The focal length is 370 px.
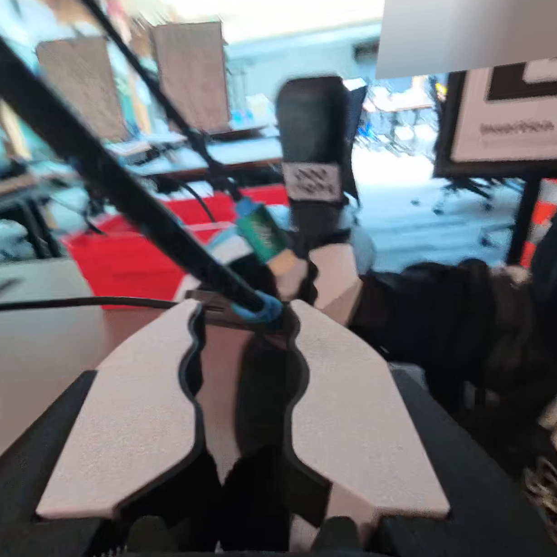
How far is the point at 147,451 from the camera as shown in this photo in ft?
0.215

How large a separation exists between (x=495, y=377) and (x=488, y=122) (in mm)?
351

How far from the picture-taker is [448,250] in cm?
258.5

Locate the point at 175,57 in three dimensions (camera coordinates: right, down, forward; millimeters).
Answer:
(-365, -743, 1360)

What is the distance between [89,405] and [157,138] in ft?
11.353

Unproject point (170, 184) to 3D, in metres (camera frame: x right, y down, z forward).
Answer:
(-0.560, -0.458, 1.902)

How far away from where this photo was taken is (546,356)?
1.033ft

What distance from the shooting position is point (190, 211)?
627 mm

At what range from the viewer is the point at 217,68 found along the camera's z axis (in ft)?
4.653

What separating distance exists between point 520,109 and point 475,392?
36.8 centimetres

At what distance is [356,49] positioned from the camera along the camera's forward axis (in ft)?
17.698

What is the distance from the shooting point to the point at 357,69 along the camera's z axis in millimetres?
5513

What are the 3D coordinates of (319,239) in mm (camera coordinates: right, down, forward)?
(25, -23, 251)

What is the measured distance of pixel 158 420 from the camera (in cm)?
7.3

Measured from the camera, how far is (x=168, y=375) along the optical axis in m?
0.086
